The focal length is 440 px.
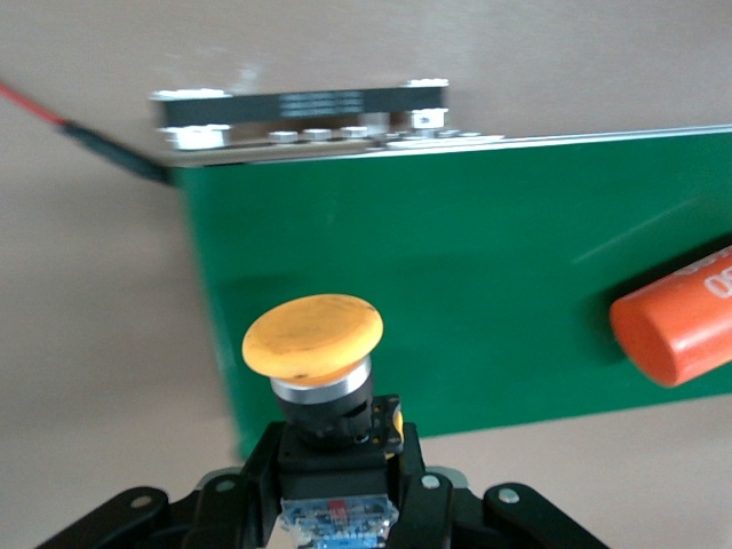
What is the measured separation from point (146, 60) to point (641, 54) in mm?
262

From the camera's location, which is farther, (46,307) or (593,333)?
(46,307)

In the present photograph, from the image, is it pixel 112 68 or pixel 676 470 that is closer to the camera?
pixel 112 68

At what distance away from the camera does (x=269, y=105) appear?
176 millimetres

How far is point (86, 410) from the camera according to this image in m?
0.278

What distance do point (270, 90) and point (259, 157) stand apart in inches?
2.75

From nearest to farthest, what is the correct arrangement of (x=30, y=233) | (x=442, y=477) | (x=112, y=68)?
(x=442, y=477), (x=112, y=68), (x=30, y=233)

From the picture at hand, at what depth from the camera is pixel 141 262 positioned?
249 millimetres

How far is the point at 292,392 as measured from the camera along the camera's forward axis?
12.4 centimetres

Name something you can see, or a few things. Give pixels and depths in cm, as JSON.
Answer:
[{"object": "yellow button", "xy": [312, 339], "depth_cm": 12.3}]

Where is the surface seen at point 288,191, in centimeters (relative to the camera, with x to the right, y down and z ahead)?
(-3.3, -3.5, 17.9)

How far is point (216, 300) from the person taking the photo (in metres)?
0.195

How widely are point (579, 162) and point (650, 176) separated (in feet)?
0.117

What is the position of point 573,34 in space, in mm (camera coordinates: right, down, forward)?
(110, -132, 237)

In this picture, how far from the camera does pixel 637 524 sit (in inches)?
15.72

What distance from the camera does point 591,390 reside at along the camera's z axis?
0.766 feet

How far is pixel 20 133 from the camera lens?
21.7 cm

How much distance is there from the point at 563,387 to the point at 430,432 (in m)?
0.073
